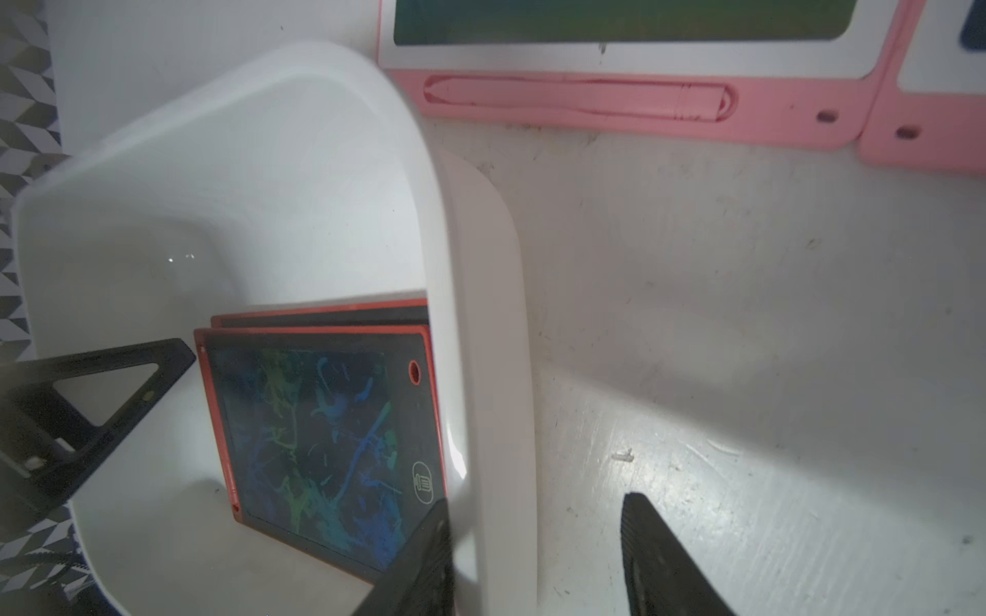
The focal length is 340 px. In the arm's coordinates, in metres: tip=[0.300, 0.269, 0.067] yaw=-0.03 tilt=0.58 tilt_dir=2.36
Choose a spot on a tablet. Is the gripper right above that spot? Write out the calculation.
Tablet: at (323, 407)
Spot straight below the gripper: (569, 432)
Offset right in the picture ≈ -0.119 m
Offset up in the picture ≈ 0.001 m
Picture right, in the arm's axes = (cos(yaw), sin(yaw)) = (cos(-0.03), sin(-0.03)) = (1.000, -0.030)
Picture up, in the arm's axes = (-sin(yaw), cos(yaw)) = (0.030, 1.000)
Move = offset right × picture right + offset up × picture up = -0.119 × (1.000, -0.030) + 0.001 × (0.030, 1.000) = (-0.119, 0.005) m
New position = tip + move = (0.300, 0.269) + (-0.119, 0.005) = (0.181, 0.274) m
Distance to move = √((-0.119)² + 0.005²) = 0.119 m
Lined up (within 0.02 m)? 0.119 ≥ 0.02, so no
